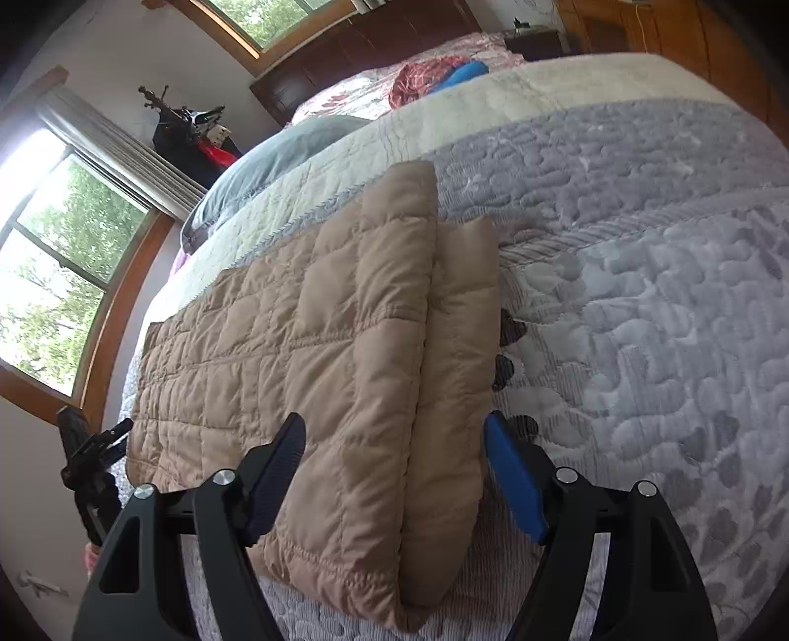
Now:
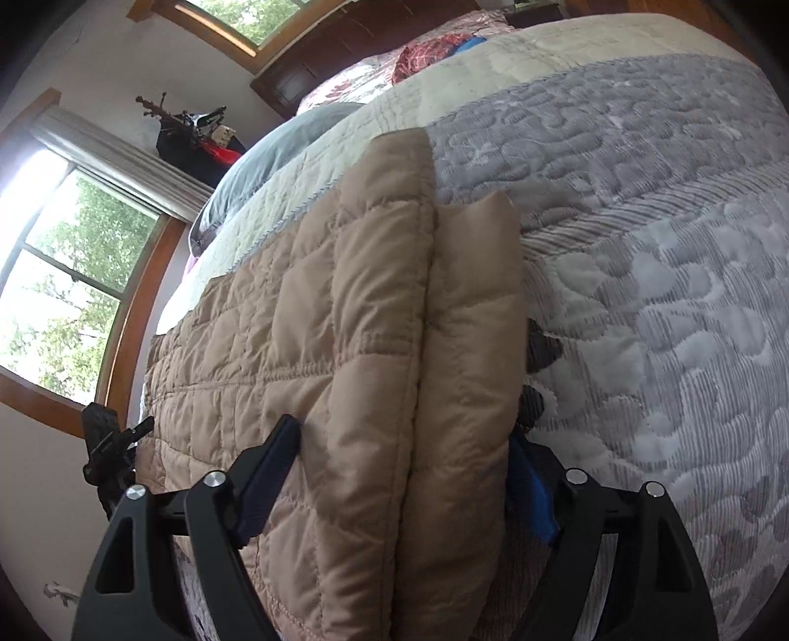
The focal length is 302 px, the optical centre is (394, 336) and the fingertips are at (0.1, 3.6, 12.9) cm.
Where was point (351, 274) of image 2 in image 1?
[376, 265]
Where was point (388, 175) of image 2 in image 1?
[404, 197]
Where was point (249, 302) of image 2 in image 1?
[270, 289]
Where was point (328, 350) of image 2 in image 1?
[350, 321]
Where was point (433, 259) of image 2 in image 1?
[435, 261]
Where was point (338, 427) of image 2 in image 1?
[368, 368]
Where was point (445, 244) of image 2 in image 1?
[444, 251]
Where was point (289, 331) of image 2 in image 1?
[316, 308]
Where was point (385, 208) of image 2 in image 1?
[402, 221]
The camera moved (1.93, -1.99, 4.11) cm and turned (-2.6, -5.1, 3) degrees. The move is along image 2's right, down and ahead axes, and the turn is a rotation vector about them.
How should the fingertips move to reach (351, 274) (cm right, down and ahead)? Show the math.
Same point in image 1: (376, 265)
Lens distortion: small
Without the rotation = (376, 265) rotated by (2.6, 5.1, -3) degrees = (399, 251)
Disparity in x = 399 - 351 = 48 px
Pixels from centre = 399 - 394 = 5 px
Depth = (focal length * move right - pixels from centre * move ahead) / disparity = (302 * 1.93 - 5 * 4.11) / 48 = (582.86 - 20.55) / 48 = 562.31 / 48 = 11.7 cm
Right of the camera = (x - centre x) * depth / focal length = (351 - 394) * 11.7 / 302 = -1.7 cm
Down from the camera = (y - centre y) * depth / focal length = (274 - 336) * 11.7 / 302 = -2.4 cm
Offset = (right, down, depth) - fingertips = (-1.7, -2.4, 11.7) - (0.1, 3.6, 12.9) = (-1.8, -6.0, -1.2) cm
If I closed now, would that point be between the fingertips? no
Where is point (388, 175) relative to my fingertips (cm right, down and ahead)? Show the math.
Same point in image 1: (404, 197)
Lens distortion: noticeable, but triangulation still works here
Without the rotation = (404, 197) rotated by (2.6, 5.1, -3) degrees = (424, 178)
Disparity in x = 424 - 388 = 36 px
Pixels from centre = 424 - 394 = 30 px
Depth = (focal length * move right - pixels from centre * move ahead) / disparity = (302 * 1.93 - 30 * 4.11) / 36 = (582.86 - 123.3) / 36 = 459.56 / 36 = 12.8 cm
Right of the camera ≈ -0.3 cm
Down from the camera ≈ -7.6 cm
Offset = (right, down, depth) - fingertips = (-0.3, -7.6, 12.8) - (0.1, 3.6, 12.9) = (-0.4, -11.2, -0.1) cm
If I closed now, would that point be between the fingertips? no
